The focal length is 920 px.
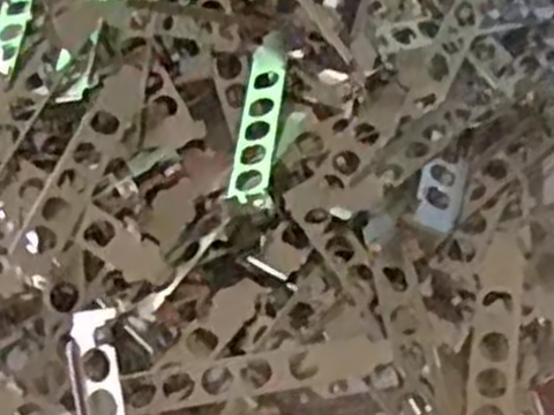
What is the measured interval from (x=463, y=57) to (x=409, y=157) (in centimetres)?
6.2

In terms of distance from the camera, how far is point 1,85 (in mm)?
417

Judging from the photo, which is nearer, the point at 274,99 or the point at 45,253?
the point at 45,253

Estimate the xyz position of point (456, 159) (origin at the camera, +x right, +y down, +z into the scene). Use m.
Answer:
(0.081, -0.022, 0.420)

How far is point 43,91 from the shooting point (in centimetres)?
41.7

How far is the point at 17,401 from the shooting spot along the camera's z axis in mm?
359

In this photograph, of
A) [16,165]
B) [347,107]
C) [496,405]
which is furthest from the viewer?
[347,107]

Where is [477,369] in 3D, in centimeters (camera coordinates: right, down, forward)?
(8.1, 6.6, 37.1)

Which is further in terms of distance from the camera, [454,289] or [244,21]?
[244,21]

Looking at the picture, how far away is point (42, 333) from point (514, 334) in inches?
7.73

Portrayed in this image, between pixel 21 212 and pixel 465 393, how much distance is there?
0.199m

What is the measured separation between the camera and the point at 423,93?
17.33 inches

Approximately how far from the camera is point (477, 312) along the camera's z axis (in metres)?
0.386

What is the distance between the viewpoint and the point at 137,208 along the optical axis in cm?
39.5

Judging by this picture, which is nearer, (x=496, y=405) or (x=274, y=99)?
(x=496, y=405)

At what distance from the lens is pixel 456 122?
1.422 feet

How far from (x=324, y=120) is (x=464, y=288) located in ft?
0.364

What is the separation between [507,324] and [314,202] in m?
0.097

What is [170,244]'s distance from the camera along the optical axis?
38.5 centimetres

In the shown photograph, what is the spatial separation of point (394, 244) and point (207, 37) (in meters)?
0.146

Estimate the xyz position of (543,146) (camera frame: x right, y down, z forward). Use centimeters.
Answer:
(12.5, -2.8, 43.6)

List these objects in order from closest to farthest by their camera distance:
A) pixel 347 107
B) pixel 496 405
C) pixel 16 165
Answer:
pixel 496 405, pixel 16 165, pixel 347 107

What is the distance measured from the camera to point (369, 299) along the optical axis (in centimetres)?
38.1
